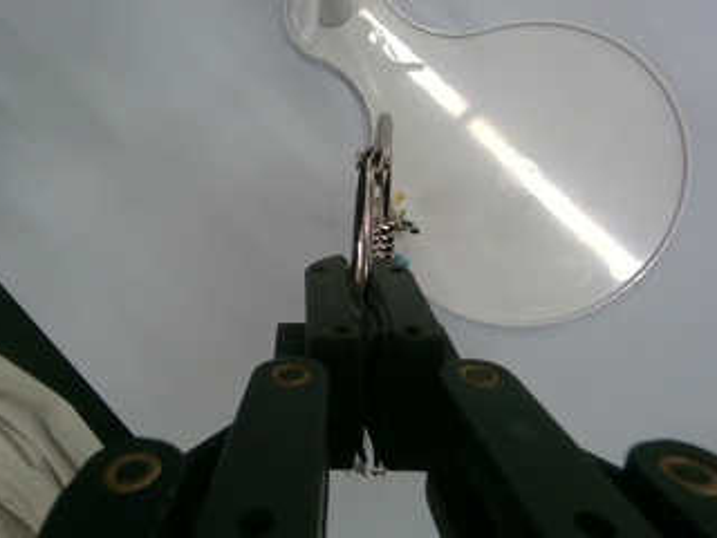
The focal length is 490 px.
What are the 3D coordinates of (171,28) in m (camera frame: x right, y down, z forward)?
(-0.121, -0.157, 0.304)

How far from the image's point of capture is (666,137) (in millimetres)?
279

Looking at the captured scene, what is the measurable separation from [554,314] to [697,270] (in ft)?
0.268

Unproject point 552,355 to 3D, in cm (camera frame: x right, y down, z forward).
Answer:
(11.5, 5.2, 30.4)

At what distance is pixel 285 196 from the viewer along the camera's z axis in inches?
12.18

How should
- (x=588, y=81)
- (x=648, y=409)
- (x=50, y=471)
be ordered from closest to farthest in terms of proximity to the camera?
(x=588, y=81) → (x=648, y=409) → (x=50, y=471)

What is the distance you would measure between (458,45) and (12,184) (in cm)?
32.0

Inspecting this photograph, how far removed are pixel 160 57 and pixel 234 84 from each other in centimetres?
5.5

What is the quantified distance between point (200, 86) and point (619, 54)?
0.245 metres

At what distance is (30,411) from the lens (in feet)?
1.359

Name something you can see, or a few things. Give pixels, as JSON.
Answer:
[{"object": "ring", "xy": [366, 202]}]

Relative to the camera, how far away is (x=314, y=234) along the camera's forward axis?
1.019 feet

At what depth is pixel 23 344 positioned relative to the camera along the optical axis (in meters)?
0.416

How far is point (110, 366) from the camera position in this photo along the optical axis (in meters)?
0.341

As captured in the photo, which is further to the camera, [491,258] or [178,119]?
[178,119]

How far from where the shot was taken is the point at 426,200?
0.944 feet

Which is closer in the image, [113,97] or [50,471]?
[113,97]

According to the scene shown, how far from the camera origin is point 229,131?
309mm
